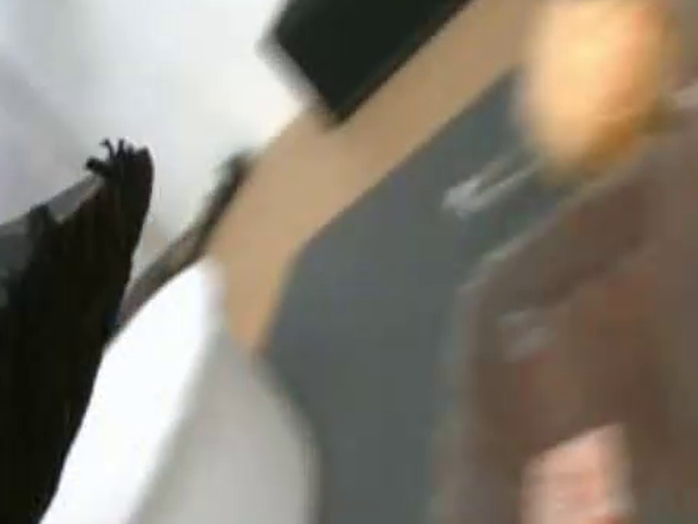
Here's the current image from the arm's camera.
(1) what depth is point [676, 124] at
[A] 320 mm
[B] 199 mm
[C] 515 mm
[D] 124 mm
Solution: [A] 320 mm
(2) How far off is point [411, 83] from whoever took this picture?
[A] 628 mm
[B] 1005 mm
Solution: [A] 628 mm
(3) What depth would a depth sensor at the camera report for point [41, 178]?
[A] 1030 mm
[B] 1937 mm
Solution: [A] 1030 mm
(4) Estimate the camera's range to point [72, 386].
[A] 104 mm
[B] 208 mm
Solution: [A] 104 mm
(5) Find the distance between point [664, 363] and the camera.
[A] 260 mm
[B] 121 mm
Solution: [A] 260 mm
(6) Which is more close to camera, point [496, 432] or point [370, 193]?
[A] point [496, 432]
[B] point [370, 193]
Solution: [A] point [496, 432]
